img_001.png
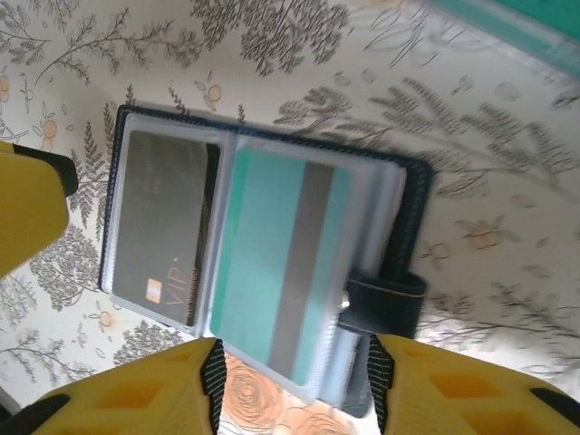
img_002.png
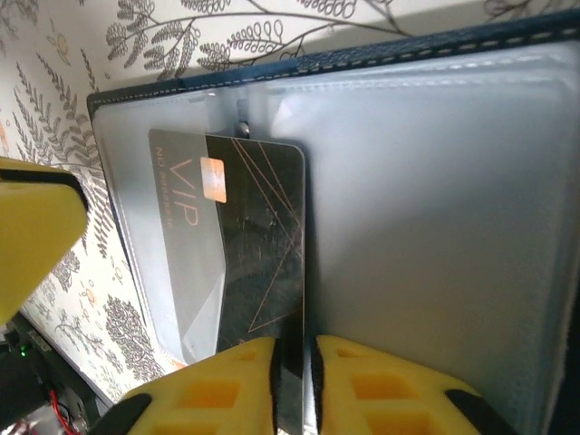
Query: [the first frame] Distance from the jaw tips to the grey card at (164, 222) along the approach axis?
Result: 82 mm from the fingertips.
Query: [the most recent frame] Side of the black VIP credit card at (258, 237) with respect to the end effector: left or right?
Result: Hmm, left.
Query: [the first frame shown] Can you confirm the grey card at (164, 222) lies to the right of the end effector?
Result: no
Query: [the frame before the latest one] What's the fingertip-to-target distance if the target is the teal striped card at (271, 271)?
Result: About 53 mm.
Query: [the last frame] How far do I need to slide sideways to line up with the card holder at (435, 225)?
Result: Around 26 mm right.
